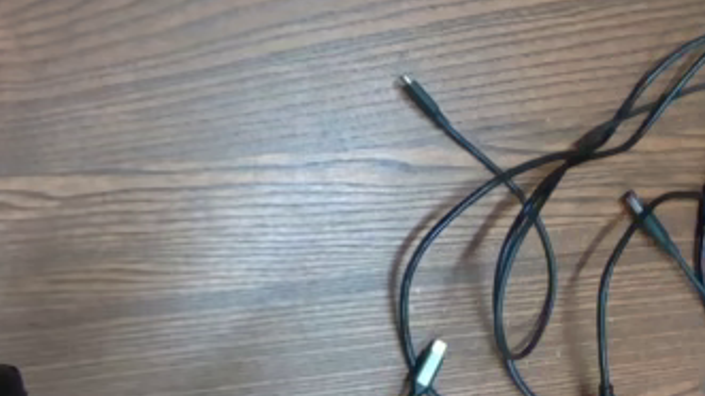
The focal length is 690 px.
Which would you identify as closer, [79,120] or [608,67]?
[79,120]

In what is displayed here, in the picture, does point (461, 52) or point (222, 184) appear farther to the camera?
point (461, 52)

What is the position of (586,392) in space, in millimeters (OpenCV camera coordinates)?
(143, 119, 423)

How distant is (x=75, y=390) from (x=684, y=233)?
378 millimetres

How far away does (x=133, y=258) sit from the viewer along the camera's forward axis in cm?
37.5

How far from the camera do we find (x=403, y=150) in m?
0.414

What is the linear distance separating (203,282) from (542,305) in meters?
0.202

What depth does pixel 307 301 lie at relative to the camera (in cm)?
39.2

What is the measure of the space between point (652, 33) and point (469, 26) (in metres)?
0.135

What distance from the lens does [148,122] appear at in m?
0.384

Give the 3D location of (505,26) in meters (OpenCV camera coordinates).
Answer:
(0.099, -0.110, 0.437)

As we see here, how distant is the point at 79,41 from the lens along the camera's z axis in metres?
0.380

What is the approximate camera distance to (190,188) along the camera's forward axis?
0.385m

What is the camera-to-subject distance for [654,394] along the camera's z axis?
1.420ft

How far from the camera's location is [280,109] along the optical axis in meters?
0.400

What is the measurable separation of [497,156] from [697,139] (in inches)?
5.87

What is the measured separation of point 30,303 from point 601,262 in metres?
0.330

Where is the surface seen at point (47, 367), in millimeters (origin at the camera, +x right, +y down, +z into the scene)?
(-155, 86, 361)

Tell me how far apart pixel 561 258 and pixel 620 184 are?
0.066m

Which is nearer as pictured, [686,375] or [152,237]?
[152,237]

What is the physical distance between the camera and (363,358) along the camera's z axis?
0.395 meters
